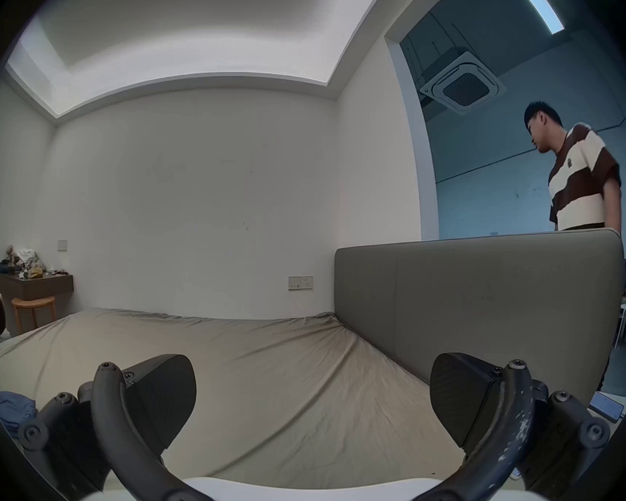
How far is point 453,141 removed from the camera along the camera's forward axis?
443.6 centimetres

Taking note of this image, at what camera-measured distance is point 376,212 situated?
3.485 feet

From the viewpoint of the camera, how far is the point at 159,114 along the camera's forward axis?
3.852 feet

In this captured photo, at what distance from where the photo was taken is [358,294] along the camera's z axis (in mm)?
1103

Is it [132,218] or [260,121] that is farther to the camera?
[260,121]

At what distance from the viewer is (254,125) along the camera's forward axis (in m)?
1.399

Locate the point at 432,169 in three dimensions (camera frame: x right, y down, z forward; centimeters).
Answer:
(53.1, -36.1, 78.3)

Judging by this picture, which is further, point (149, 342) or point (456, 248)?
point (149, 342)

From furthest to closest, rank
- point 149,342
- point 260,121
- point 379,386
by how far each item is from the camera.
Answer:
point 260,121, point 149,342, point 379,386

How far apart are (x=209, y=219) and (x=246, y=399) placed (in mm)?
1151

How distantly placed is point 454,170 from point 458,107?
110.36 inches

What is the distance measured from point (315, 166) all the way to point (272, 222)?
54.6 cm

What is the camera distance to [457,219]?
462.0 centimetres

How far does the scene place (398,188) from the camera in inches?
34.29

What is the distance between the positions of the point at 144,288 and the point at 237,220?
33.95 inches

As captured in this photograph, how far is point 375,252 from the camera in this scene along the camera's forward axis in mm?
949

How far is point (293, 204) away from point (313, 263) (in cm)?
45.0

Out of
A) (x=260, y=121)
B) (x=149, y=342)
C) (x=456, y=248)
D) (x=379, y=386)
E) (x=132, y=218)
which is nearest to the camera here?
(x=456, y=248)

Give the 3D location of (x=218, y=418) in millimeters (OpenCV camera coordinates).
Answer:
(-263, 460, 411)

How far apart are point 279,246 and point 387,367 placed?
1019 millimetres

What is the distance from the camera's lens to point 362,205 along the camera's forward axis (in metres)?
1.213

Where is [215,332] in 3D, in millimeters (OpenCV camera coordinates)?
(-559, 469, 1052)

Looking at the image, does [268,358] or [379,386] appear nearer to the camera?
[379,386]
